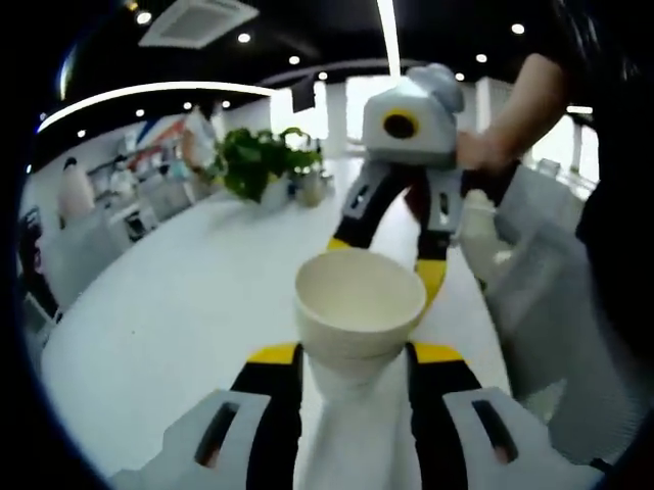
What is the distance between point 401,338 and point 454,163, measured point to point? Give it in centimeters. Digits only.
14.5

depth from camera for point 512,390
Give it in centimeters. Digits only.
16.5

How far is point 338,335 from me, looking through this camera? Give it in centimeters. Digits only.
8.8

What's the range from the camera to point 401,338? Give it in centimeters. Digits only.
9.6

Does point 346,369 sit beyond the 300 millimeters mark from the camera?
No.

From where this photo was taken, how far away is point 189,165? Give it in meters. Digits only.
0.972

